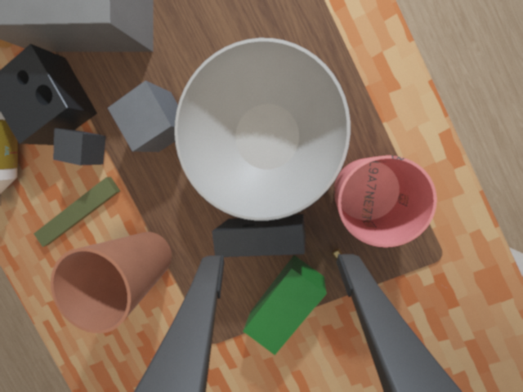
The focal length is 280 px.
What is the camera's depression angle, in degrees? 77 deg
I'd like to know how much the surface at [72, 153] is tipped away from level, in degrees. 0 deg
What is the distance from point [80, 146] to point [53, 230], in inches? 5.4 in
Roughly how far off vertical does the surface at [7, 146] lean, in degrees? 7 deg
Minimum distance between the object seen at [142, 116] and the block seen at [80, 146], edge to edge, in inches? 2.0 in
